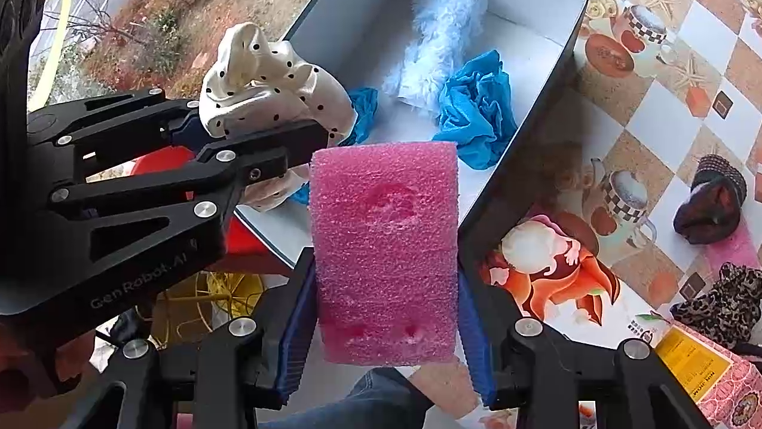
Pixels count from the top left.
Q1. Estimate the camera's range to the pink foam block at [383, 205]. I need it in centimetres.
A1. 10.4 centimetres

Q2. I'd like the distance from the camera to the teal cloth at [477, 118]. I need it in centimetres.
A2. 25.4 centimetres

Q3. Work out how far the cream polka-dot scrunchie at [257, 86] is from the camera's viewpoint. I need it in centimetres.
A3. 13.7 centimetres

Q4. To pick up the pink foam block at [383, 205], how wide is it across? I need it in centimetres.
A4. 4.1 centimetres

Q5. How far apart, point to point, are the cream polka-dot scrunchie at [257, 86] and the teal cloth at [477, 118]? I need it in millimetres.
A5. 164 millimetres

